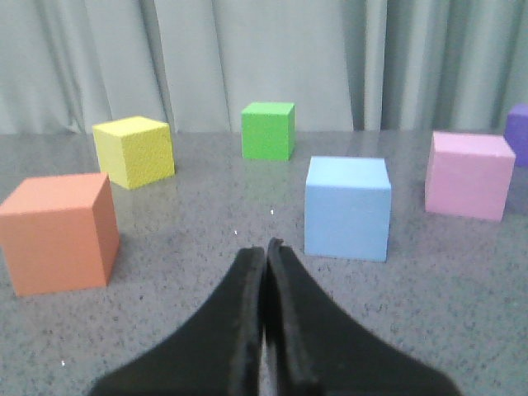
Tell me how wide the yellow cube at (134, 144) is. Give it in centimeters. Just about 8.5 centimeters.
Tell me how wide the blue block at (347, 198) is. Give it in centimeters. Just about 6.1 centimeters.
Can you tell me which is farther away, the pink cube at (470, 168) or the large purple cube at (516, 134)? The large purple cube lies farther out.
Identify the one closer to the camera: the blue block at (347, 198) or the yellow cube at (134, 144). The blue block is closer.
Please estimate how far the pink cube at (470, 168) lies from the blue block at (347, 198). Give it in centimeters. Roughly 13.2 centimeters.
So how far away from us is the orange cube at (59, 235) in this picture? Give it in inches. 10.6 inches, roughly.
